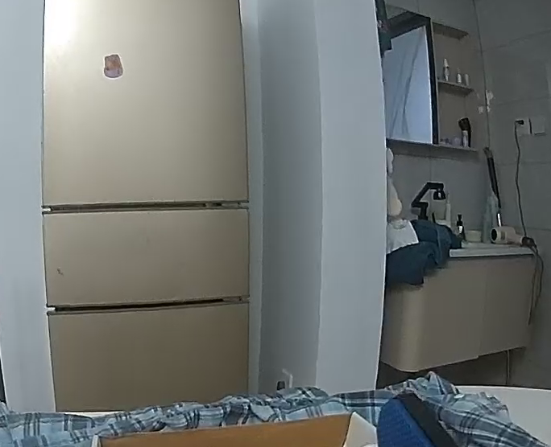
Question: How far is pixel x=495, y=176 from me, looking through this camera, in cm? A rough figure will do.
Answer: The depth is 230 centimeters.

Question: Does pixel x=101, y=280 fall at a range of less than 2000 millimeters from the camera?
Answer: yes

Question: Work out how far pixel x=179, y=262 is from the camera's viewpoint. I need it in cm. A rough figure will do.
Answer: Around 122 centimeters.

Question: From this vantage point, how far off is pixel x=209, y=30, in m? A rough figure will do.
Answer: 1.24 meters from the camera.

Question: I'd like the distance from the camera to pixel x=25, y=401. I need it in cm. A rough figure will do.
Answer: It's about 151 centimeters away.

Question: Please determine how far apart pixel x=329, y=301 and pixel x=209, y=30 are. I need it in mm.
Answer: That's roughly 858 millimeters.

